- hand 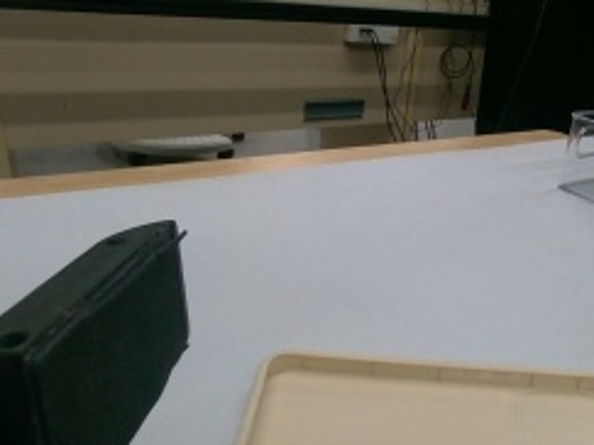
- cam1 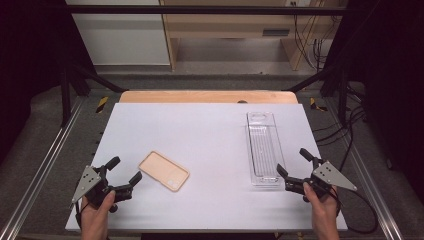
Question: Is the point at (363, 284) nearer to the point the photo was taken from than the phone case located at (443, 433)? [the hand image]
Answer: No.

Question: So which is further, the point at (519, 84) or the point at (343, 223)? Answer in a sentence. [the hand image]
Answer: Between the point at (519, 84) and the point at (343, 223), the object deeper in the scene is the point at (519, 84).

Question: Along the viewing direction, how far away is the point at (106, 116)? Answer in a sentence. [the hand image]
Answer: The point at (106, 116) appears at a camera distance of 145.1 cm.

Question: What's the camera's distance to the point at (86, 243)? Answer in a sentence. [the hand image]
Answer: The point at (86, 243) appears at a camera distance of 35.9 cm.

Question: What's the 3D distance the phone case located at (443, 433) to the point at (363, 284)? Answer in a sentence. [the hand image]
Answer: The phone case located at (443, 433) and the point at (363, 284) are 11.8 cm apart.

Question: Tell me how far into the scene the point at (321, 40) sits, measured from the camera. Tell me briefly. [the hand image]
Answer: The depth of the point at (321, 40) is 156.3 cm.

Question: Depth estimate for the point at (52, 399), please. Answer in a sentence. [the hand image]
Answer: Relative to the camera, the point at (52, 399) sits at a depth of 6.3 cm.

